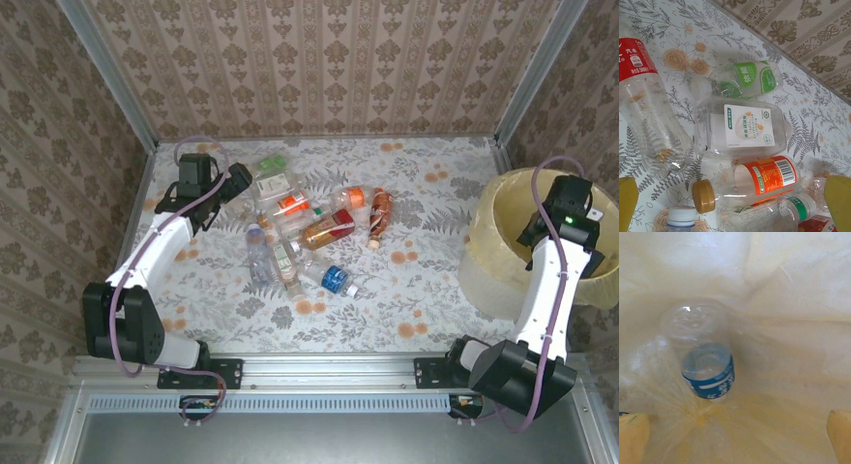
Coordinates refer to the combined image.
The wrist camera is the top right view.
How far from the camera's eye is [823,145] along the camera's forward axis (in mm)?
443

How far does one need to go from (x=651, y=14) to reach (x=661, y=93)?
0.163 m

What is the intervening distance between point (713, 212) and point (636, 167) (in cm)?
12.7

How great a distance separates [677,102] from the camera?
283 millimetres

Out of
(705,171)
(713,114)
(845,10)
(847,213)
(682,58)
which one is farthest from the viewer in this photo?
(845,10)

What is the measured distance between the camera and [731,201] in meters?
0.252

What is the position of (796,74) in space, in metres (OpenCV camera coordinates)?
(0.146, -0.100, 0.457)

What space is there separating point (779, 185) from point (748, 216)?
0.062m

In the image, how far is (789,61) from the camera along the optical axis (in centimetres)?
45.4

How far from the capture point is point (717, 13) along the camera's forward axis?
37.2 centimetres

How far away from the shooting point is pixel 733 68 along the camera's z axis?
28.5 cm

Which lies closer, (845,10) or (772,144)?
(772,144)

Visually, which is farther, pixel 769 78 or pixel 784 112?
pixel 784 112

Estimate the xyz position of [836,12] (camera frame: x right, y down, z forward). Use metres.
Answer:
(0.196, -0.200, 0.369)

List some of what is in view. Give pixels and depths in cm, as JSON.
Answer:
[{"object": "orange-label bottle", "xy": [761, 179], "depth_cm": 25.7}, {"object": "green-label bottle", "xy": [750, 80], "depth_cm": 29.5}, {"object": "blue-cap bottle", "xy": [680, 216], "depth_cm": 20.7}, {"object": "white-label bottle", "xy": [740, 128], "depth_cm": 26.9}, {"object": "red-label bottle", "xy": [624, 91], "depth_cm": 20.0}]

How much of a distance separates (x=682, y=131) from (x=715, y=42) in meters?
0.202

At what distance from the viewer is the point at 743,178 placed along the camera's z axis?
0.827ft

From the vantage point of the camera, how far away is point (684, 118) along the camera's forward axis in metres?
0.282
